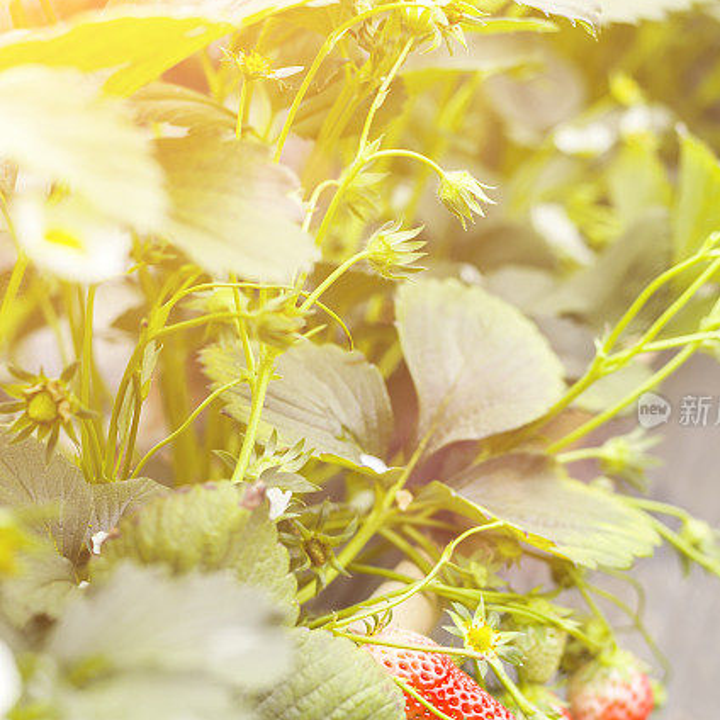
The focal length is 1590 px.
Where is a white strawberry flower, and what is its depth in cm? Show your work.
Pixel: (68, 238)
Edge pixels: (12, 209), (124, 269)
Apparent size = √((124 - 12)² + (269 - 209)²) = 127 px
Physical size ≈ 2.5 cm
Distance from the camera = focal length · physical size / apparent size = 1590 · 2.5 / 127 = 31.3 cm
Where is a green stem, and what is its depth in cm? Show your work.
Pixel: (255, 411)
Edge pixels: (238, 479), (270, 348)
Apparent size = √((270 - 238)² + (479 - 348)²) = 135 px
Physical size ≈ 3.5 cm
Distance from the camera = focal length · physical size / apparent size = 1590 · 3.5 / 135 = 41.2 cm
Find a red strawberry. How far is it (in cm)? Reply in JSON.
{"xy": [442, 691], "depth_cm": 43.0}
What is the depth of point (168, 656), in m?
0.31
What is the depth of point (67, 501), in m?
0.41
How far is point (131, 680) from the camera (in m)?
0.31
